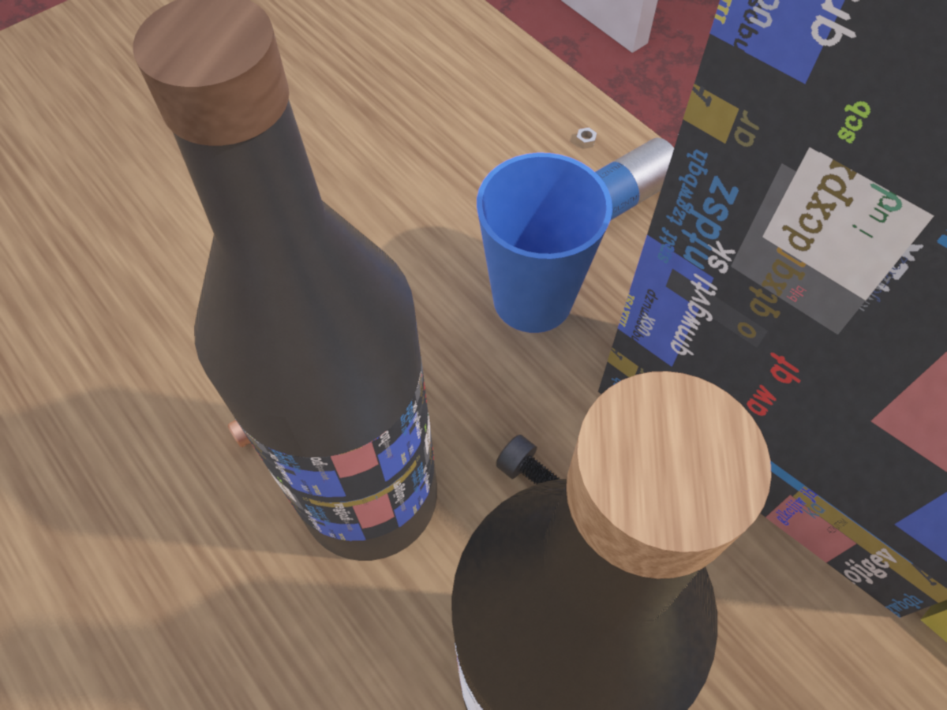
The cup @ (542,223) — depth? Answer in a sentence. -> That's 469 millimetres.
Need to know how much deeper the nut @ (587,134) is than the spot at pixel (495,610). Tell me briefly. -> Estimated 361 millimetres.
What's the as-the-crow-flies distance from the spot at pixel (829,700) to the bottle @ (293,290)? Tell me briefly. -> Around 333 millimetres, point to point.
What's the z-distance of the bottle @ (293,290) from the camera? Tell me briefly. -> Approximately 223 millimetres.
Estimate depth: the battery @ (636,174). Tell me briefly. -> Approximately 503 millimetres.
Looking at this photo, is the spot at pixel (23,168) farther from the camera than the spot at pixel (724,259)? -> yes
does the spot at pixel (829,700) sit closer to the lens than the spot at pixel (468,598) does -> no
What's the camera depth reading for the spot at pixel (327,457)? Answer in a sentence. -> It's roughly 283 millimetres from the lens.
